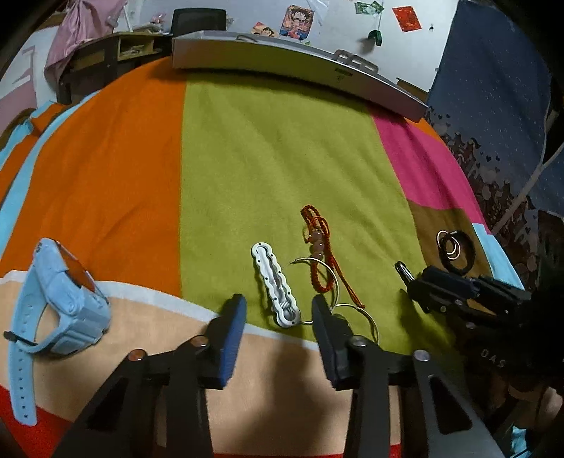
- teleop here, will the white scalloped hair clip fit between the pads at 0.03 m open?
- Yes
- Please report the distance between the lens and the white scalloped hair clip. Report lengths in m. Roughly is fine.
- Around 0.13 m
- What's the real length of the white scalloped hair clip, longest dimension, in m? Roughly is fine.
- Around 0.06 m
